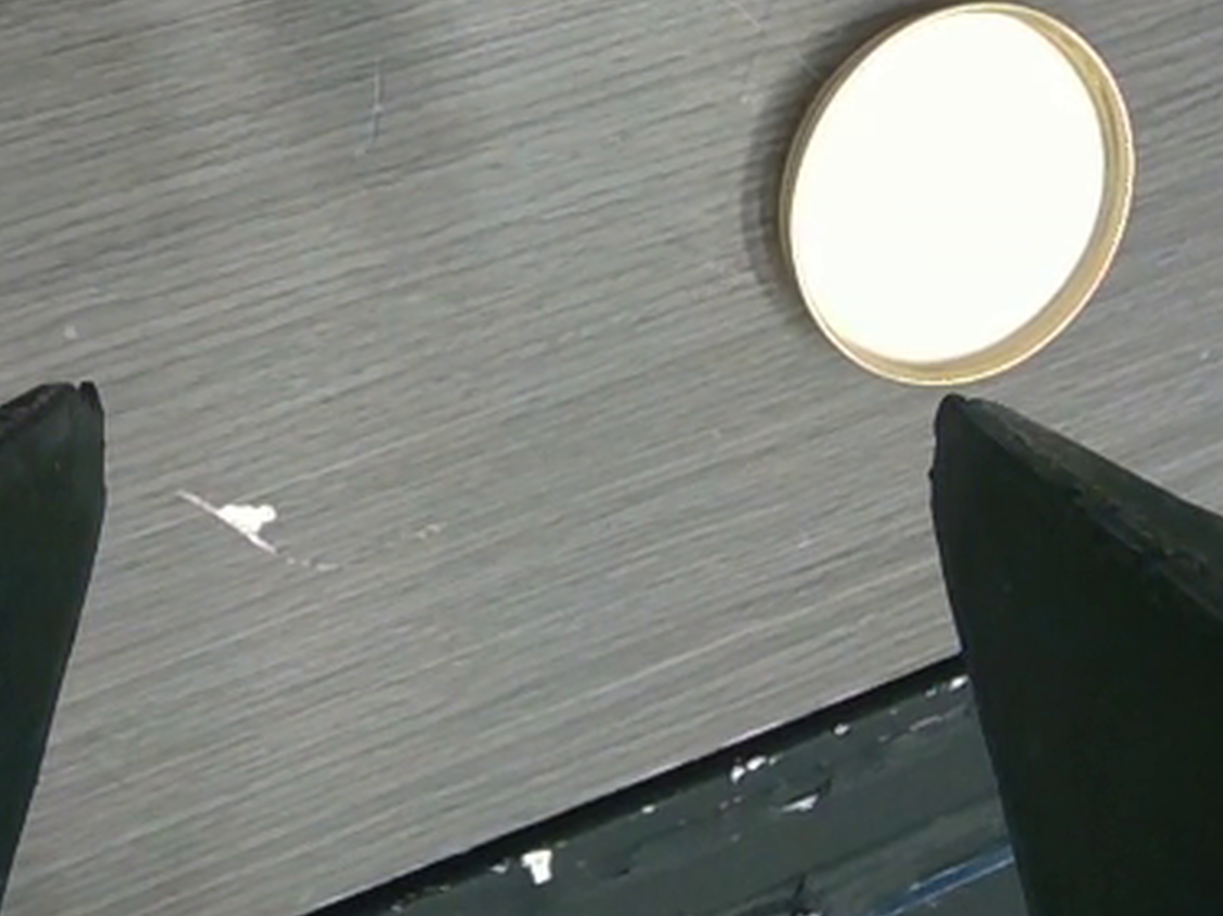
Query: Let me know whether the round lid exceeds 3.6 centimeters in width. Return a boolean.
Result: True
Query: Depth of the round lid from the viewer? Reply in plain English.
Result: 31.5 centimeters or so.
